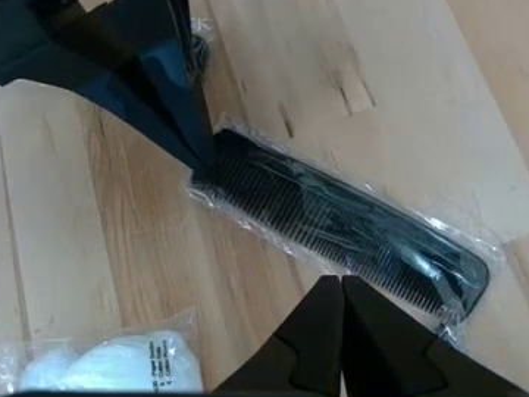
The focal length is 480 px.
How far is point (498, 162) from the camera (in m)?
0.184
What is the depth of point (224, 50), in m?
0.220
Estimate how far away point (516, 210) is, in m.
0.178
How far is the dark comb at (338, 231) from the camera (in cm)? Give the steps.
Physical span ≈ 3.1 cm
Edges: (325, 259), (359, 190)
Span in the image = √((359 - 325)² + (259 - 190)²) = 77 px
Depth = focal length · physical span / span in the image = 480 · 3.1 / 77 = 19.3 cm
